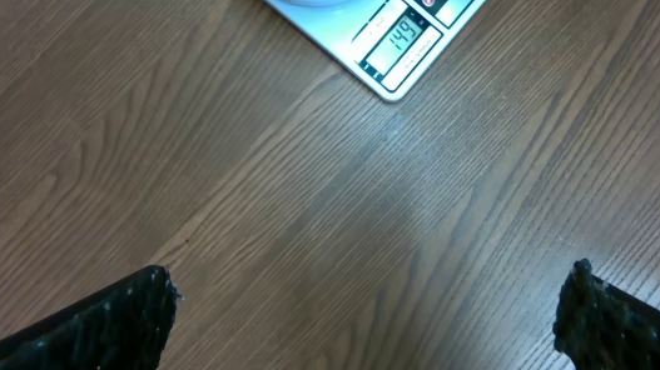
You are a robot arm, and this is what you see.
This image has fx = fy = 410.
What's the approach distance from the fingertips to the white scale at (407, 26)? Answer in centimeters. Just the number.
28
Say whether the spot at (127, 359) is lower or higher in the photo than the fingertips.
lower
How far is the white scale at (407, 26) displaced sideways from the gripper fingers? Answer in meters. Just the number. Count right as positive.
0.03
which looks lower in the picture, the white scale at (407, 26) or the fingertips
the fingertips
